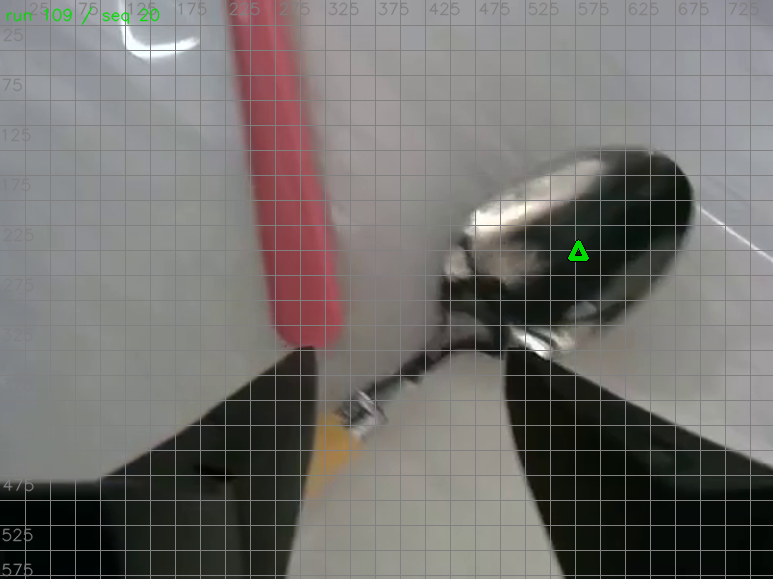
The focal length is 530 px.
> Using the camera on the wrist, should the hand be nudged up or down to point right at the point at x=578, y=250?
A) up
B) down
A)
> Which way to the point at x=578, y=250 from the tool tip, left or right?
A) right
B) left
A)
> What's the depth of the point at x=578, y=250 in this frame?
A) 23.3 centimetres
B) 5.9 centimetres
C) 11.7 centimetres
C)
